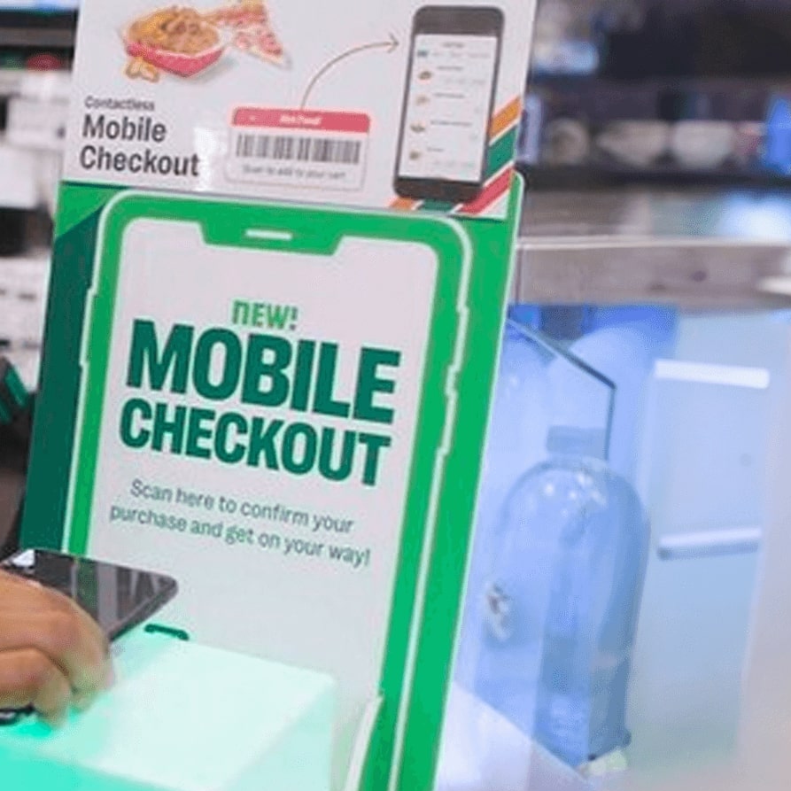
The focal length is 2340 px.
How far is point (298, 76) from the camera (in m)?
1.441
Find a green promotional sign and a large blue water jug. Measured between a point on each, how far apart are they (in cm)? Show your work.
Green promotional sign: pixel (281, 441), depth ≈ 144.7 cm
Large blue water jug: pixel (565, 601), depth ≈ 261.7 cm
Gap in the image plane ≈ 38.8 cm
Depth gap = 261.7 - 144.7 = 117.0 cm
Distance = √(gap in the image plane² + depth gap²) = √(38.8² + 117.0²) = 123.3 cm
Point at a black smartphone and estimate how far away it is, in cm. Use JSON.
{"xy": [92, 594], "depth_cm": 127.6}
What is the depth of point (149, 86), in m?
1.483
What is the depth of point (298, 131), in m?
1.440
